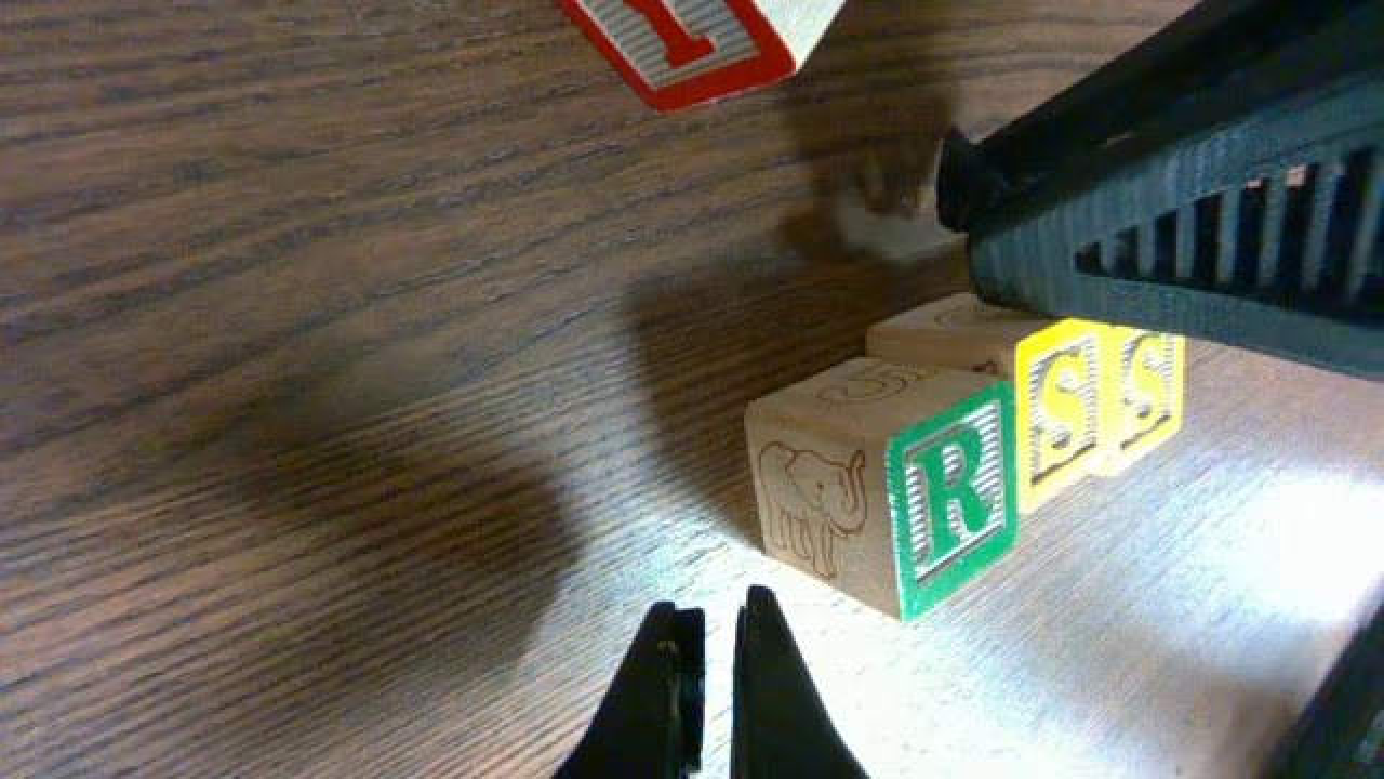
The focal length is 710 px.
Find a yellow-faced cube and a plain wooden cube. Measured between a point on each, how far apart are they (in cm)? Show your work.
Yellow-faced cube: at (1147, 355), depth ≈ 13.4 cm
Plain wooden cube: at (881, 440), depth ≈ 9.6 cm
Offset across the image ≈ 6.3 cm
Depth offset = 13.4 - 9.6 = 3.8 cm
Straight-line distance = √(offset across the image² + depth offset²) = √(6.3² + 3.8²) = 7.4 cm
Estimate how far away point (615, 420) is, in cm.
10.5
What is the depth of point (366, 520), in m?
0.087
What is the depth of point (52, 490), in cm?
7.0
